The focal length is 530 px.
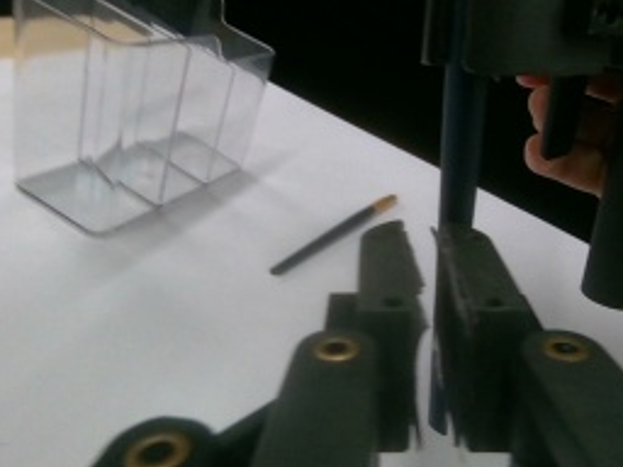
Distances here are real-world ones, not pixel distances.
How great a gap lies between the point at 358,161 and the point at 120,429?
11.60 inches

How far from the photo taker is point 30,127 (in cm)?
26.1

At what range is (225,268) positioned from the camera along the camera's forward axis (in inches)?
11.11

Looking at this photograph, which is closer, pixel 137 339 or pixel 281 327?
pixel 137 339

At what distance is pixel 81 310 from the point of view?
9.23 inches

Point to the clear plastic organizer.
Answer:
[142, 98]

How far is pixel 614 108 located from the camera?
16.7cm

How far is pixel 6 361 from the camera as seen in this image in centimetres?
20.6

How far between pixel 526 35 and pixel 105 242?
0.24 metres

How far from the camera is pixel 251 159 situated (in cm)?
38.4

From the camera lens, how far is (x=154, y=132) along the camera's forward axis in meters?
0.26

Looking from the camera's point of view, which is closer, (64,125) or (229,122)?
(64,125)

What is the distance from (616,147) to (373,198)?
238mm

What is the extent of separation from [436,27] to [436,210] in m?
0.33

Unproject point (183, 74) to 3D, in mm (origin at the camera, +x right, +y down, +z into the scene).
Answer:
(-60, -76, 257)

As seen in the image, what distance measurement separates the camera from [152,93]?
0.807ft

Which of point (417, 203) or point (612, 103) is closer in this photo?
point (612, 103)

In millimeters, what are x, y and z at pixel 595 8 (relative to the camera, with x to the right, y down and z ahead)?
(49, -39, 87)
